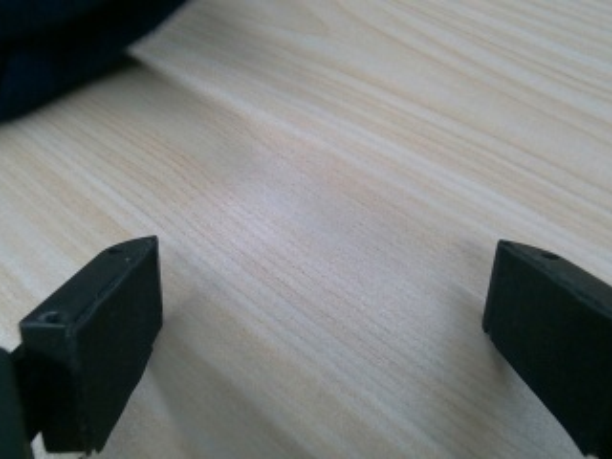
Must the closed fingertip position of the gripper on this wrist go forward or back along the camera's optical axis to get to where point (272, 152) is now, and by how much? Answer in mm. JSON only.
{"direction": "forward", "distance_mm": 19}

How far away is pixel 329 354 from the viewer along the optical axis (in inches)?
4.06

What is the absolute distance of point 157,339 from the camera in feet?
0.338

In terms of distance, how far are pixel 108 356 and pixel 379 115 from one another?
112 millimetres

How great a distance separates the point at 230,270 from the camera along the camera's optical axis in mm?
113

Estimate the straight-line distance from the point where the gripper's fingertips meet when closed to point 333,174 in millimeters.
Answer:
29

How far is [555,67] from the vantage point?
0.509 ft

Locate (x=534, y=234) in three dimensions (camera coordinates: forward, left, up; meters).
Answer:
(0.122, -0.065, -0.001)

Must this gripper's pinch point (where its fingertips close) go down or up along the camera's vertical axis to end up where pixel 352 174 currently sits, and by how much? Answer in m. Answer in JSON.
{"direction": "up", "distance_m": 0.023}

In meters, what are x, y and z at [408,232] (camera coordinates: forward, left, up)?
(0.121, -0.029, -0.001)

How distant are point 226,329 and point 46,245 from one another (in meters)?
0.057

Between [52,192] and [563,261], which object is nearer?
[563,261]

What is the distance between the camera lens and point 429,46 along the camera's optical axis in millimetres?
158

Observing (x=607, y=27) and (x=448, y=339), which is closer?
(x=448, y=339)

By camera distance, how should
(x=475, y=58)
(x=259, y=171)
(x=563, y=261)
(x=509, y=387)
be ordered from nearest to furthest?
1. (x=563, y=261)
2. (x=509, y=387)
3. (x=259, y=171)
4. (x=475, y=58)

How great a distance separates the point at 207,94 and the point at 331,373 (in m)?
0.100

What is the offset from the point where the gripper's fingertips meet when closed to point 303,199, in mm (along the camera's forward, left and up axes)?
(11, 3, 15)

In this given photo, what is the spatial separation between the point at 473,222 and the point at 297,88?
73 mm

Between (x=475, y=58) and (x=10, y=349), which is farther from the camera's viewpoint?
(x=475, y=58)

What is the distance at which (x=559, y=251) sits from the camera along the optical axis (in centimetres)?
12.0

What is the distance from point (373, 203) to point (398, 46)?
0.233ft

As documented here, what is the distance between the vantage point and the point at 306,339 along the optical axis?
105mm

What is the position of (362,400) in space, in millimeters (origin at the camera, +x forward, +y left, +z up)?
(98, -13, -40)

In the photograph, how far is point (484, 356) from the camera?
0.105 meters

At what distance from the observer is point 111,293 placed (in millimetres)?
65

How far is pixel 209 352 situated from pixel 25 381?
0.049 metres

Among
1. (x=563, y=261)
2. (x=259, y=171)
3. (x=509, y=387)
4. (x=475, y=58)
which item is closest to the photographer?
(x=563, y=261)
